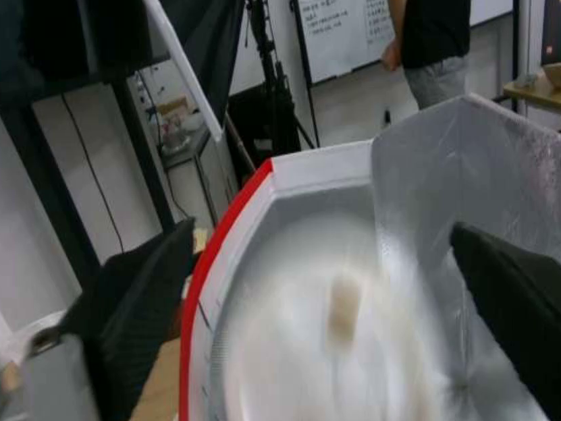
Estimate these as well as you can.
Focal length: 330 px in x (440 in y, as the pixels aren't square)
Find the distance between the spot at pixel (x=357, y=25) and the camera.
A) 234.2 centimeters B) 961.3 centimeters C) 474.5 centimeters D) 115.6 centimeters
A
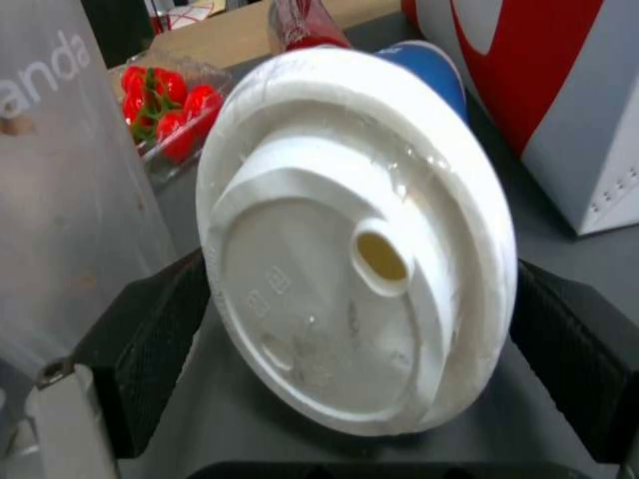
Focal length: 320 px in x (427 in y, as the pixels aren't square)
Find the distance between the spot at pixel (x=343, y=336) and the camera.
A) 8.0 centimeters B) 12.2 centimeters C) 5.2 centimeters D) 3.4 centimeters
A
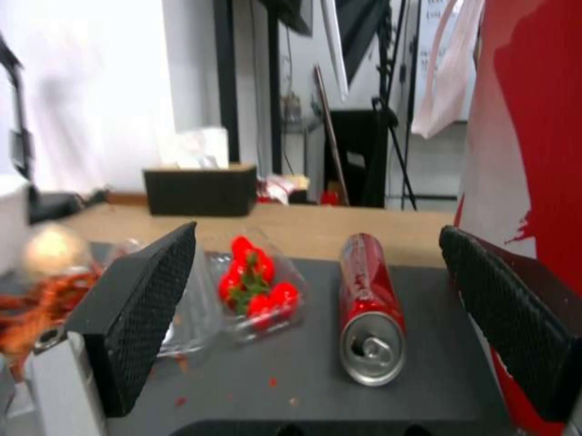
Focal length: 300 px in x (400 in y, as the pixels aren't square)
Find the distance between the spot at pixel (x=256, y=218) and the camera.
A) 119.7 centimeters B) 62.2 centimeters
B
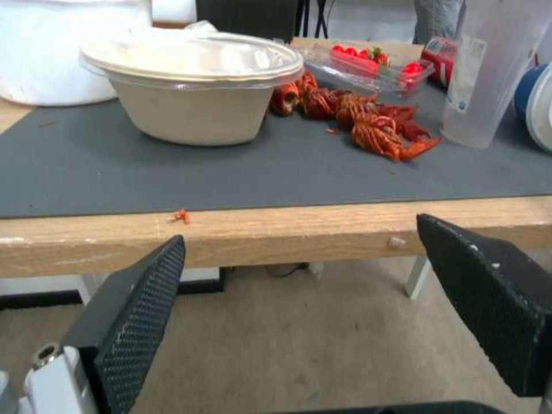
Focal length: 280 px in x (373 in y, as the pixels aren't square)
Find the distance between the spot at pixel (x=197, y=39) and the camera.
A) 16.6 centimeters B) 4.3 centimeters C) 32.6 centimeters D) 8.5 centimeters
C
